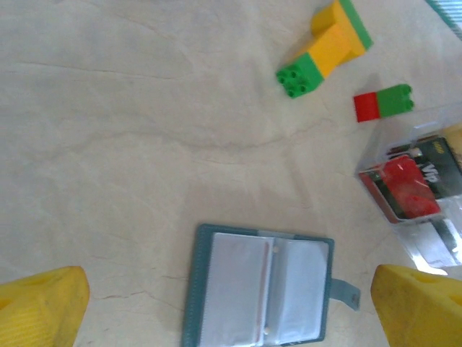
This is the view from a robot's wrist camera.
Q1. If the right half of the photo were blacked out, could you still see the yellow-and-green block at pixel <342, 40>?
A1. No.

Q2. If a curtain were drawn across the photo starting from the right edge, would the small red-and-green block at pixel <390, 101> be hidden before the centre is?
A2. Yes.

